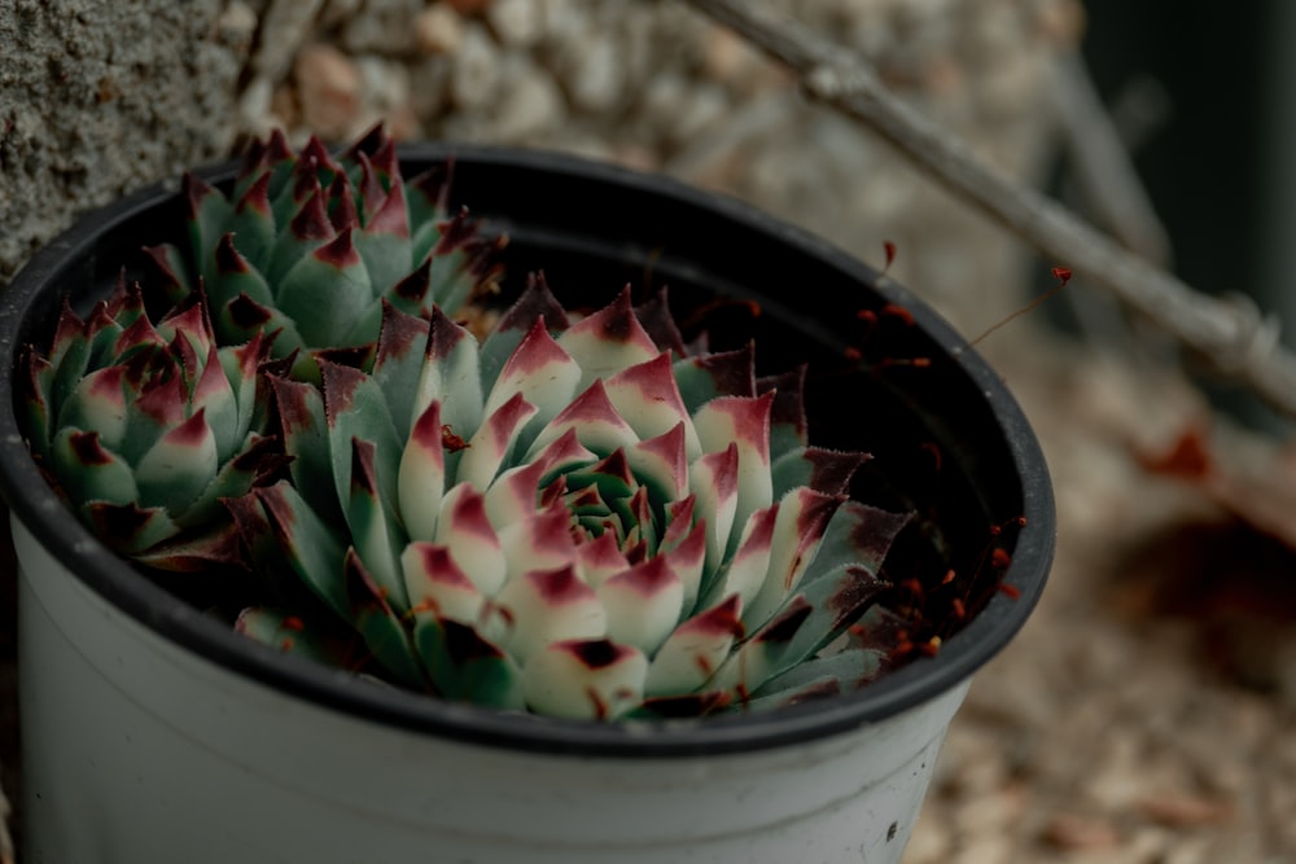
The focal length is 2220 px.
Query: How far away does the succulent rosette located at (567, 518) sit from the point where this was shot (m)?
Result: 0.235m
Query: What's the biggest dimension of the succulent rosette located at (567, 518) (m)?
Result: 0.072m
